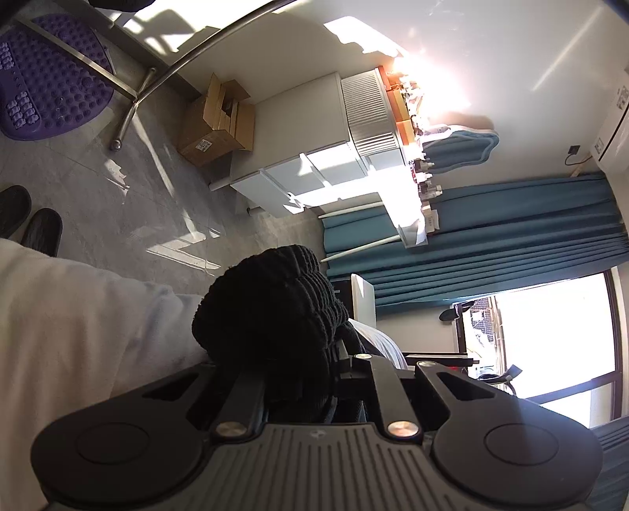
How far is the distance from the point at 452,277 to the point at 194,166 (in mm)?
1775

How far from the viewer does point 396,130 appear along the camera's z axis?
948mm

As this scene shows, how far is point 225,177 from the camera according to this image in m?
1.252

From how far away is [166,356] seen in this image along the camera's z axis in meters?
0.203

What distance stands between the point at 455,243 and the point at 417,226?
510 mm

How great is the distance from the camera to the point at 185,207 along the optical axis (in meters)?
1.100

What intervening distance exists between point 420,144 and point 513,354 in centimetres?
178.6

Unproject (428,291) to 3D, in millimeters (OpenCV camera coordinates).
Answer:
(775, 105, 2012)

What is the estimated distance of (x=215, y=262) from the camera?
1231mm

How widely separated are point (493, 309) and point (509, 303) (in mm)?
146

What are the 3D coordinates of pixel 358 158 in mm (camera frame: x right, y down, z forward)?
(149, -455, 1075)

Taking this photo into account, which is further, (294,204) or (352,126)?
(294,204)

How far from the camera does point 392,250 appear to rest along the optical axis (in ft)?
7.134

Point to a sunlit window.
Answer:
(550, 334)

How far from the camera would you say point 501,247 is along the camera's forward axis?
189.9cm

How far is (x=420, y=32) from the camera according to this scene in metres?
0.863

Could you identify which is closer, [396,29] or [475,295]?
[396,29]

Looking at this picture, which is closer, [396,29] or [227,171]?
[396,29]
